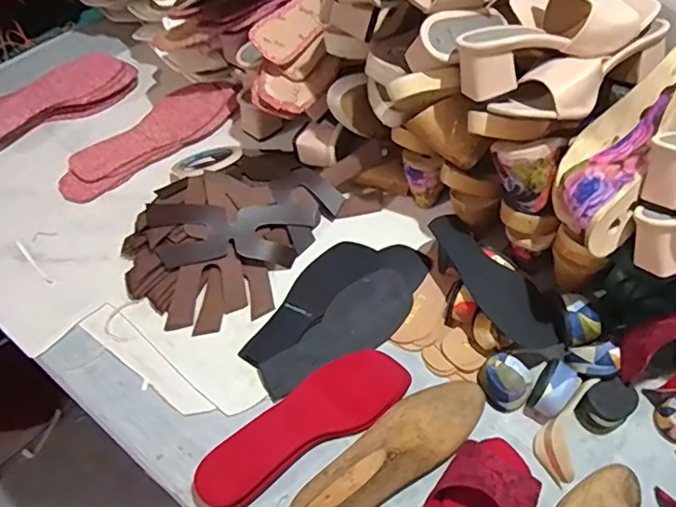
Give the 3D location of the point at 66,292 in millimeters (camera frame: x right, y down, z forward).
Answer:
(-335, 51, 737)

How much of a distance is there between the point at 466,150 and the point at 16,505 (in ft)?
4.448

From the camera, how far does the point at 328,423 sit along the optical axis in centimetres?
58.5

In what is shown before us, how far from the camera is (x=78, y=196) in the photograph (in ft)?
2.697

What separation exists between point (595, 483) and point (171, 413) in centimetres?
46.0

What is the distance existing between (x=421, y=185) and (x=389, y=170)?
2.84 inches

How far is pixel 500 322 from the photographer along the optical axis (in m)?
0.657

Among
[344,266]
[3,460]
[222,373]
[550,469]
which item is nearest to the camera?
[550,469]

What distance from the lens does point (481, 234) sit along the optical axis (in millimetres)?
726

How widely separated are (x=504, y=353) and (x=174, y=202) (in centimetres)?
46.8

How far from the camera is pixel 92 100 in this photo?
3.043ft

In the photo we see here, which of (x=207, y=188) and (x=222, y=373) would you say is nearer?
(x=222, y=373)

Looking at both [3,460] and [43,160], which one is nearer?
[43,160]

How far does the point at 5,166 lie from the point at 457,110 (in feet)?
2.201

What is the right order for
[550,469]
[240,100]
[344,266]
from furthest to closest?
[240,100] → [344,266] → [550,469]

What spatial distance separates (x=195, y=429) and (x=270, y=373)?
97 millimetres

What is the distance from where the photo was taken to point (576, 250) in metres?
0.583

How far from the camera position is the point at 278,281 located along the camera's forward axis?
28.26 inches

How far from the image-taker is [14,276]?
0.759m

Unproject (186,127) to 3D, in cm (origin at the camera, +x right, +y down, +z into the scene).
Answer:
(-22.5, -18.9, 88.4)

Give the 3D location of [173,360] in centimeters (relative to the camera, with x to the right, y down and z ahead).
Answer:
(-18.9, 12.7, 67.2)

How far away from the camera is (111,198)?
837mm

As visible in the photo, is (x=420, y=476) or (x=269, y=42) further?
(x=269, y=42)
